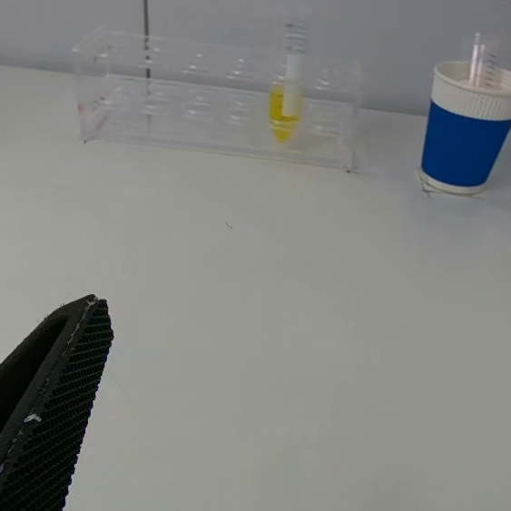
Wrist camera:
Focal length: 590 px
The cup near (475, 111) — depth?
Roughly 45.6 centimetres.
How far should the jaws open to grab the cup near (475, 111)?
Best guess: 6.3 centimetres.
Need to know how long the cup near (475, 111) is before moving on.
8.9 centimetres.
